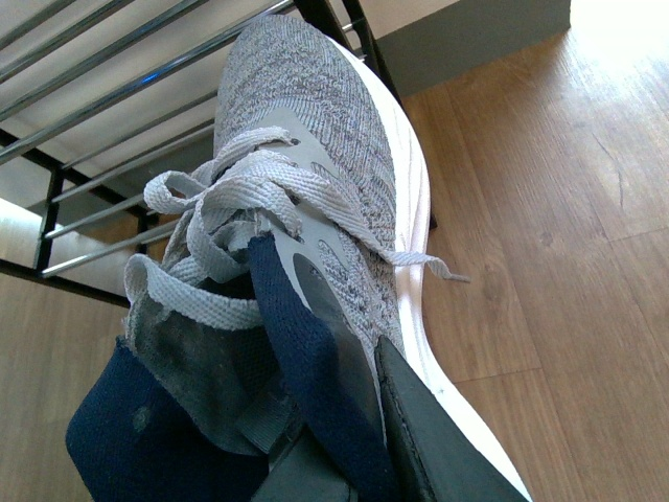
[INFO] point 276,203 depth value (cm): 8.6
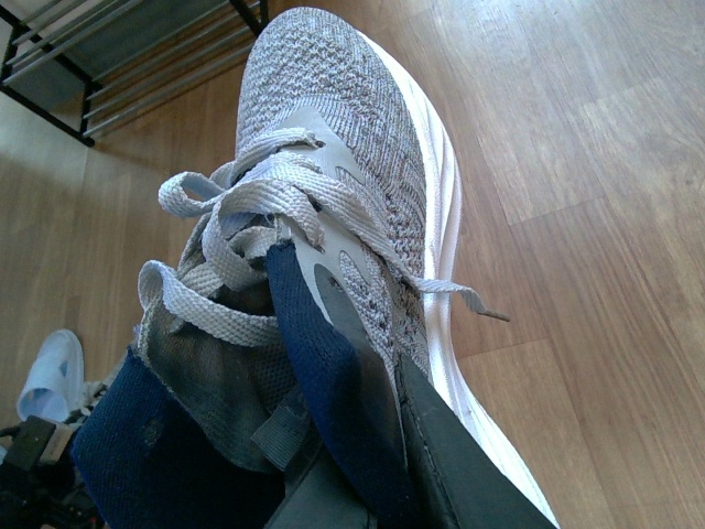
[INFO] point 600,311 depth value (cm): 49.6
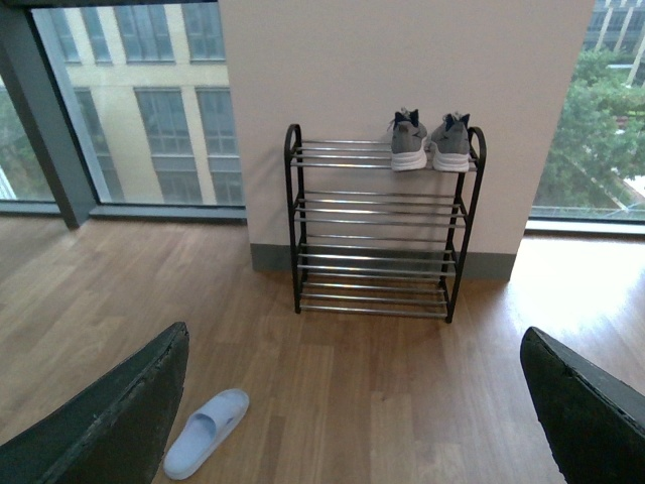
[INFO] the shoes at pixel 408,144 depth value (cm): 96.9
